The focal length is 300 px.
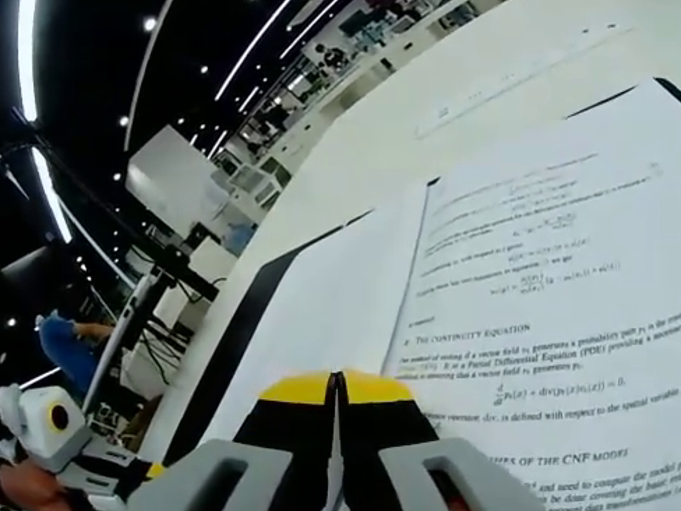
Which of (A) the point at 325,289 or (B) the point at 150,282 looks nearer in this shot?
(A) the point at 325,289

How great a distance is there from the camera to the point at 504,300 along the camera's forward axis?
10.5 centimetres

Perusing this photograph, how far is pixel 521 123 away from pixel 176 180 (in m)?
4.660

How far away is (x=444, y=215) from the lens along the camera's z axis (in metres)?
0.170

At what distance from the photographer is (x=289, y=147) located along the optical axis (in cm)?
260.7

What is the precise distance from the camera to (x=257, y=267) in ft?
1.492

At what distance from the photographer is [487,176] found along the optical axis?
15.9 centimetres

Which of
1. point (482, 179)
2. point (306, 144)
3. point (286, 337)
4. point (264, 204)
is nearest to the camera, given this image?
point (482, 179)

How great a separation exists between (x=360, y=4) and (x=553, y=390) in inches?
237.43

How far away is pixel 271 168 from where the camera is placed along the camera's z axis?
10.065ft

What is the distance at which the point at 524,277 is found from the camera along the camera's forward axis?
10.3 centimetres

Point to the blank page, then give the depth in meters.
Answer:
(320, 309), 0.219 meters

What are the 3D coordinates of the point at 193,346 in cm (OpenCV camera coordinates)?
(-25.6, 16.3, 45.5)

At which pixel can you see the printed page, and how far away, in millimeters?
(571, 282), 84 millimeters

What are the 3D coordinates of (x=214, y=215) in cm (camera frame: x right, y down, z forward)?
(-188.0, -58.6, 409.7)

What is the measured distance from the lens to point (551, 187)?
11.4 cm

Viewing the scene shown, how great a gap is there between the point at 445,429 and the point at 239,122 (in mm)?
5874

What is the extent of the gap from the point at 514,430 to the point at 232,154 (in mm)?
5681

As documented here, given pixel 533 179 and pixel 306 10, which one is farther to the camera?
pixel 306 10
